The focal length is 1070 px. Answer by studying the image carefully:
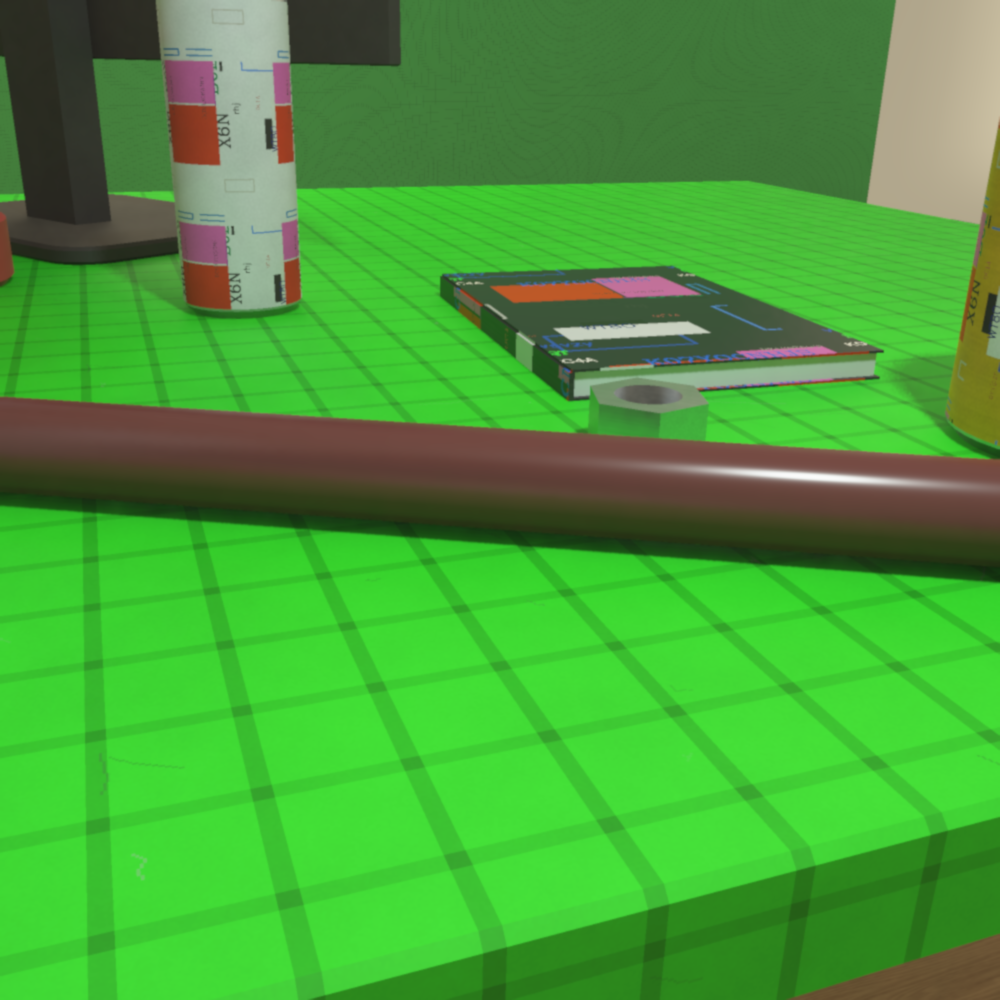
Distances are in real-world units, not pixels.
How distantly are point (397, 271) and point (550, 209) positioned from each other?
0.30 meters

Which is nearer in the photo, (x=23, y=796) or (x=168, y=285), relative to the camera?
(x=23, y=796)

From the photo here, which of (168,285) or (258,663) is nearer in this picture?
(258,663)

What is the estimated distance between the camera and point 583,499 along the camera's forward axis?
24.7cm

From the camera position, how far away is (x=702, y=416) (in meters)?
0.31

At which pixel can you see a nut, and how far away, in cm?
(648,417), 30.3 cm

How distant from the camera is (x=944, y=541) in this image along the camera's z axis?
0.24 metres

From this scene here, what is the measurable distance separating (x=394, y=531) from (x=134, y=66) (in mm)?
3153

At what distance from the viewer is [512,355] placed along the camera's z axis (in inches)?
16.68

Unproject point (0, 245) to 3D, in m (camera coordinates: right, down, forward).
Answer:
(-0.243, -0.124, 0.520)

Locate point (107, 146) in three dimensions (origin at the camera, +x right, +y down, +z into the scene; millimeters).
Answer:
(-1107, -997, 3021)

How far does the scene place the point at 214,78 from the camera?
0.43 metres

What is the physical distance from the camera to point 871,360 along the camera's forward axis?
400 millimetres

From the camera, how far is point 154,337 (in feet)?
1.45

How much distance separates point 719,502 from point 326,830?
12.2 cm

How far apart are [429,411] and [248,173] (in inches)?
6.53

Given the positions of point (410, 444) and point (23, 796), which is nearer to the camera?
point (23, 796)

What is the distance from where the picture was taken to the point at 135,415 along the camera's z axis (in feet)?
0.87
